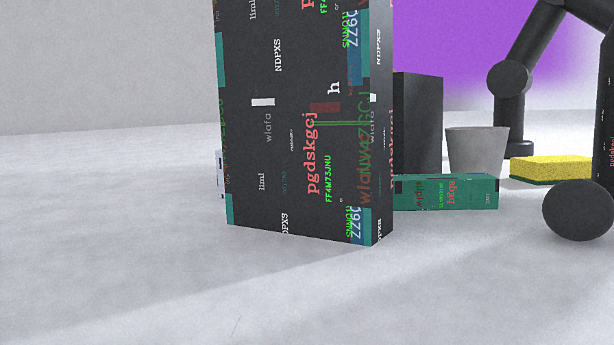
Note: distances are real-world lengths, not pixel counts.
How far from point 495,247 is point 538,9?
2.306ft

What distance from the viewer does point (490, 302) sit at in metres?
0.28

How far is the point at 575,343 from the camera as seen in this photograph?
0.743 ft

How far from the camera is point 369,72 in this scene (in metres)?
0.36

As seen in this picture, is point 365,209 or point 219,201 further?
point 219,201

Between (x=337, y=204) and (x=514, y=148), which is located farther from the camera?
(x=514, y=148)

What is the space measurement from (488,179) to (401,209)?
0.11m

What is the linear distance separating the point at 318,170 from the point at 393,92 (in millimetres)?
219

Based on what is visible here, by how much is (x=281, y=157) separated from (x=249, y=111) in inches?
2.40

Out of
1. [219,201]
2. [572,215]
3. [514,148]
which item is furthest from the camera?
[514,148]

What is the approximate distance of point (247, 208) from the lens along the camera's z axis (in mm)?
462

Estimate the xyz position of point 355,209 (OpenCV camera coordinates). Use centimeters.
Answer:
(4.5, 3.4, 39.2)

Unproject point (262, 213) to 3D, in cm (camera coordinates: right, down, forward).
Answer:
(-4.8, 4.4, 45.2)

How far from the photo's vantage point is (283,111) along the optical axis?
418 millimetres

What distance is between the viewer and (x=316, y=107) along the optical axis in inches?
15.67

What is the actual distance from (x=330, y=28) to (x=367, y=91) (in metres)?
0.07

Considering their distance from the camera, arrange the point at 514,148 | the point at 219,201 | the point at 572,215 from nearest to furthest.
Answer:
1. the point at 572,215
2. the point at 219,201
3. the point at 514,148

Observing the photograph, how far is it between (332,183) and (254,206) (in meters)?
0.10

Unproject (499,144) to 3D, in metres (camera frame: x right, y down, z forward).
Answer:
(0.264, -0.039, 0.584)

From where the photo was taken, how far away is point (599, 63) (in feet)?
1.52

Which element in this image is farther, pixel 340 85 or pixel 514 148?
pixel 514 148

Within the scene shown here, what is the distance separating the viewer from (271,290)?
1.000 ft

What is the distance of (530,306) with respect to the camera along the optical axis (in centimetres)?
26.9
